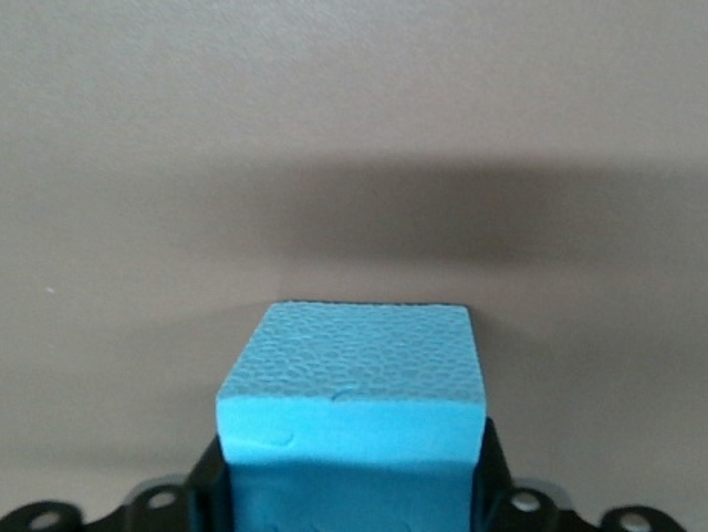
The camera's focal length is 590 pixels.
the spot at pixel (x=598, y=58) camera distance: 6.2 inches
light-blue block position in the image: (x=354, y=399)
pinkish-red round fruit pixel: can't see any pinkish-red round fruit
